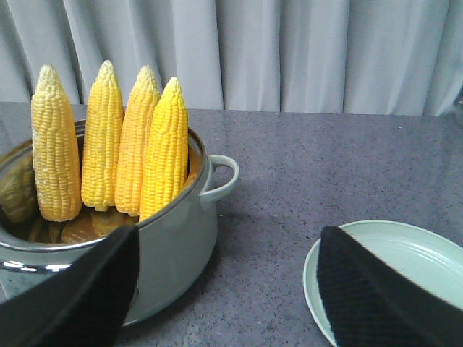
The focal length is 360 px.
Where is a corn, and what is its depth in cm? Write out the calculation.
Location: (105, 108)
Endpoints: (95, 209), (110, 61)
Size in pixels = √((110 - 95)² + (209 - 61)²) = 149 px
Real size ≈ 18.5 cm
Distance from the camera = focal length · real size / size in pixels = 360 · 18.5 / 149 = 44.7 cm
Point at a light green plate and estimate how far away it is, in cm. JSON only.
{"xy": [420, 254], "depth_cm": 41.9}
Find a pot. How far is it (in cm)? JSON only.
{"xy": [177, 236], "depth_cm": 34.0}
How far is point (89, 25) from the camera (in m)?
0.737
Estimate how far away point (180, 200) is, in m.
0.333
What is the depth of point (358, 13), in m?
0.648
